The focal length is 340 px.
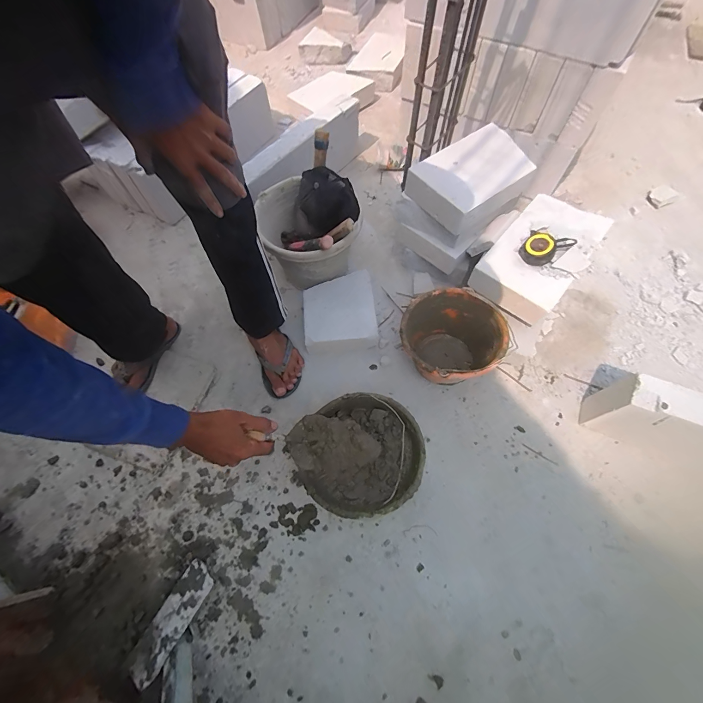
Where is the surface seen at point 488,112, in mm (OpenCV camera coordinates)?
(427, -744, 1048)

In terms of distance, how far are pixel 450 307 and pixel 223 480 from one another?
72.7cm

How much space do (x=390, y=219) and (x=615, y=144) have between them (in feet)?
3.016

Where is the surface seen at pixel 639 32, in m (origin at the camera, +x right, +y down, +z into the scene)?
(0.655, -0.725, 0.766)

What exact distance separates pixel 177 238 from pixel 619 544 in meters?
1.476

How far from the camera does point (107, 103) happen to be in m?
0.430

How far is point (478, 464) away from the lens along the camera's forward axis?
822mm

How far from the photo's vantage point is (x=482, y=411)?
0.882 m

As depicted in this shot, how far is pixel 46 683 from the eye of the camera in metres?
0.560

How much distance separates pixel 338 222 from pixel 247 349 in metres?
0.436

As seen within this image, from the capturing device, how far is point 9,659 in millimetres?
556

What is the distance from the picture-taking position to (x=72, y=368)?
0.368m

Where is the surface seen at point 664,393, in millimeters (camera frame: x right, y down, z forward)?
(633, 85, 683)

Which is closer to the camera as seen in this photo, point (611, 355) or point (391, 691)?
point (391, 691)

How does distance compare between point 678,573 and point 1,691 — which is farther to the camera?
point 678,573

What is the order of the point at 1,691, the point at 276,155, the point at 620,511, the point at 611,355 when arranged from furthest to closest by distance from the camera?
1. the point at 276,155
2. the point at 611,355
3. the point at 620,511
4. the point at 1,691

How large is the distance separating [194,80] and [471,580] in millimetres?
999

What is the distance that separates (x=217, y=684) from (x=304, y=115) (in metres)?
1.914

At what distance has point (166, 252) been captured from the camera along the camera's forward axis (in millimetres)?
1123

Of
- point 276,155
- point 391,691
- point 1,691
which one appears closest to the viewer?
point 1,691

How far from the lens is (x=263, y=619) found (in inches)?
27.38

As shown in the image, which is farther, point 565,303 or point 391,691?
point 565,303

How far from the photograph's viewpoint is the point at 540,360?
3.095 ft
